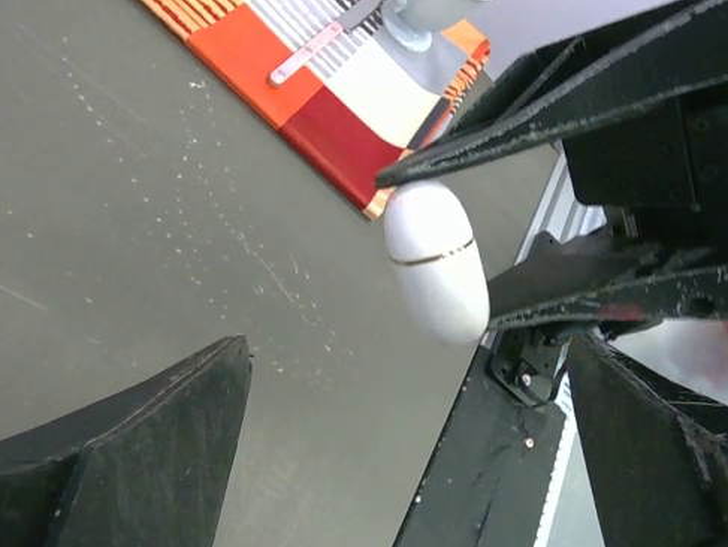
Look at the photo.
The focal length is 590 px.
What's the depth to pixel (51, 337), in m? Reply in plain English.
=> Pixel (51, 337) sits about 0.329 meters away.
farther from camera: pixel (547, 431) than pixel (163, 196)? Reply YES or NO.
=> YES
What's the depth to pixel (346, 435), in m? Reply in plain English.
=> Depth: 0.406 meters.
Camera-to-pixel (301, 514) range, in m? Reply in plain English.
=> Maybe 0.369 meters.
depth from camera for pixel (130, 230)
Answer in m. Reply in plain English.
=> The depth is 0.375 meters.
